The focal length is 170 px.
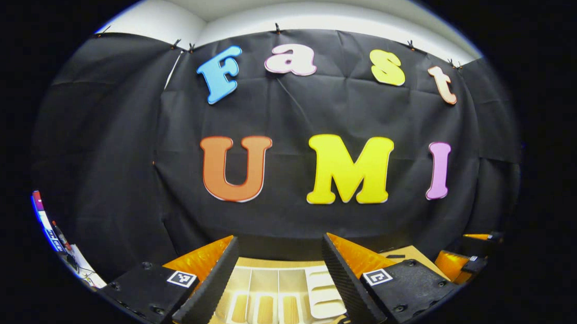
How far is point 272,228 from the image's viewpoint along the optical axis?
62.8 cm

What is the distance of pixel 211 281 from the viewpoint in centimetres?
6.2

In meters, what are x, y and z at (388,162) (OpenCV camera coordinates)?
(0.405, -0.004, 0.574)

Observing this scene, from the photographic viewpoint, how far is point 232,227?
25.18 inches

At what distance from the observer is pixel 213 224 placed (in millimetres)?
645

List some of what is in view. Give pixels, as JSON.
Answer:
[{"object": "white slotted plastic bookshelf", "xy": [280, 299]}]

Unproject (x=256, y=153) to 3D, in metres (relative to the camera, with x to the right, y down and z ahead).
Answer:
(-0.120, -0.038, 0.613)

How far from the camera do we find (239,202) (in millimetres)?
627

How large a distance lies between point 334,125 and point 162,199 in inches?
34.99

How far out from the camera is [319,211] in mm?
608

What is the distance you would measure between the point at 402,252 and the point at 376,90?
0.87 metres

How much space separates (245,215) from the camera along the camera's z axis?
63.0 cm

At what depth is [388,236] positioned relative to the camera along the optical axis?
599 millimetres

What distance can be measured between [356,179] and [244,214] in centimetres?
47.5

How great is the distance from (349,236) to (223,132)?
0.73m

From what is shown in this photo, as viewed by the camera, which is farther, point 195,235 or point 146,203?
point 195,235
